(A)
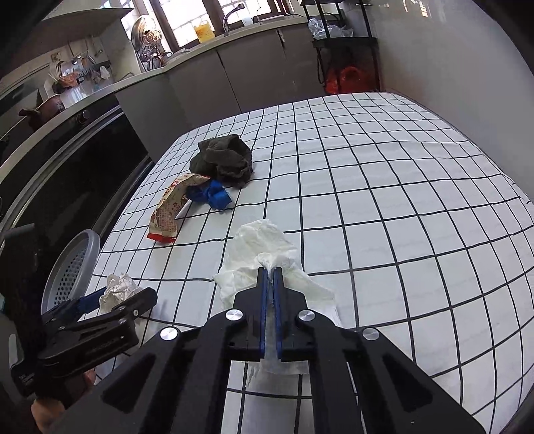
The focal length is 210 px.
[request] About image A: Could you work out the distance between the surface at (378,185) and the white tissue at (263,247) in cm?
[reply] 15.2
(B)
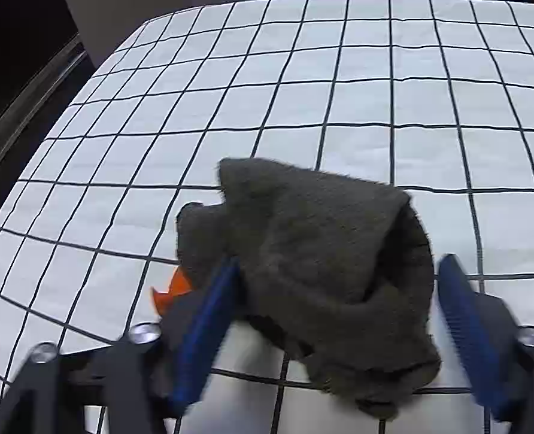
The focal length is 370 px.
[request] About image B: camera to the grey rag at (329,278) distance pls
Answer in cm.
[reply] 9.2
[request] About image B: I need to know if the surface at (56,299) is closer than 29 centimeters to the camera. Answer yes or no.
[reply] yes
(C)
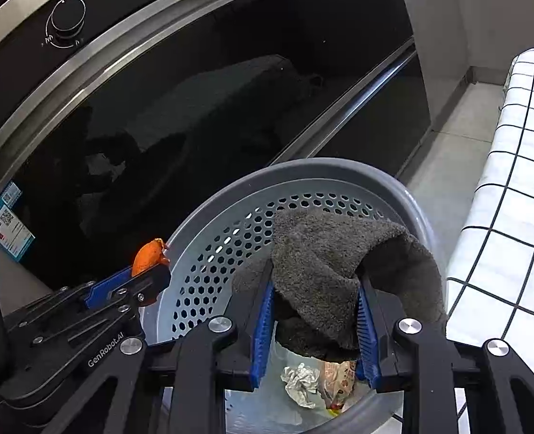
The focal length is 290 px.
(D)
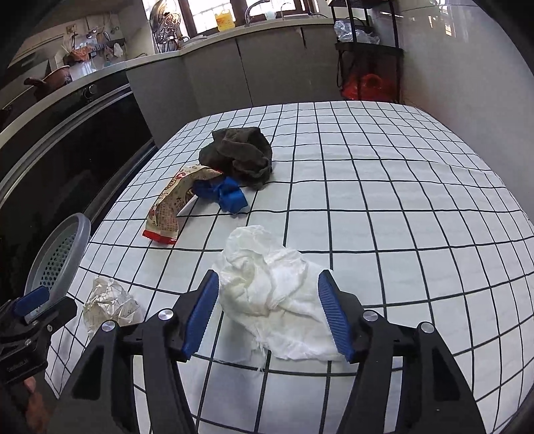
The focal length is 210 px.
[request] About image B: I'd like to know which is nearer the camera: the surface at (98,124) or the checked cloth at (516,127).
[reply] checked cloth at (516,127)
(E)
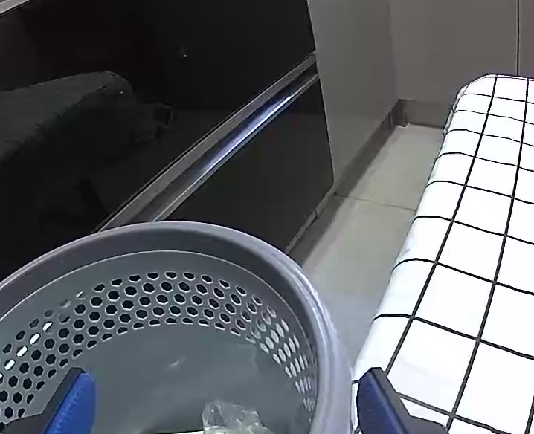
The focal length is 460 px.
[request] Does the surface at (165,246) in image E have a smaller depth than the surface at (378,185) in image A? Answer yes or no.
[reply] no
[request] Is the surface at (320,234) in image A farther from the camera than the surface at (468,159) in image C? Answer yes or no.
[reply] no
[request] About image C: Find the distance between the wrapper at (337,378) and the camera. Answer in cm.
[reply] 32.6
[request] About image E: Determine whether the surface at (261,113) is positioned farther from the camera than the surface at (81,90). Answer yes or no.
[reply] yes
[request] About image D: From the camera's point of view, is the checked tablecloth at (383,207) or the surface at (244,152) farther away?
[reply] surface at (244,152)
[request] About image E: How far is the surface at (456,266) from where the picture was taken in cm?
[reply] 26.2
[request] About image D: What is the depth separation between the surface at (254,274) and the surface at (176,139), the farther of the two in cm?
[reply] 31.3
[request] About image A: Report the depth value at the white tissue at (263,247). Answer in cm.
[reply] 13.9
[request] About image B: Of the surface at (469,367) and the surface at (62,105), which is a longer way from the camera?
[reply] surface at (62,105)
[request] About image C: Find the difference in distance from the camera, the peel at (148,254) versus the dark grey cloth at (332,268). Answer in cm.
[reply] 9.3
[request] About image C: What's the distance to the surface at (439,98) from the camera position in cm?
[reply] 76.4
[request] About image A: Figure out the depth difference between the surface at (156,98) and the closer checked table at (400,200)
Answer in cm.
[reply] 66.0
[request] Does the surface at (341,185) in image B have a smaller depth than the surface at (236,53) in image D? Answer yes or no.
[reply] yes
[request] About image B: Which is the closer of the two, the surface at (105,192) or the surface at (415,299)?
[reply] surface at (415,299)
